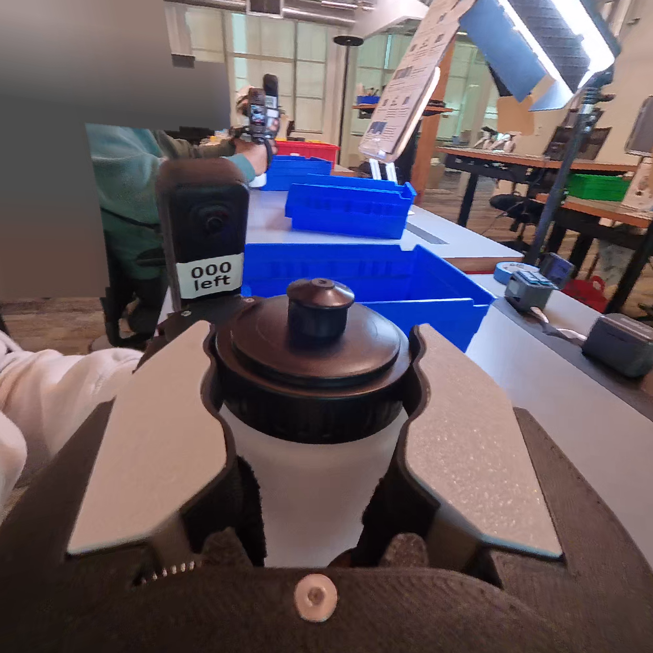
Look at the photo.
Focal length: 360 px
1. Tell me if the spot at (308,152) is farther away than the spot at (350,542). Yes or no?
Yes
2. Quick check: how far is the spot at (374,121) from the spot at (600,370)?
3.4 feet
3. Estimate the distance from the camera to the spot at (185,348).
0.4 feet
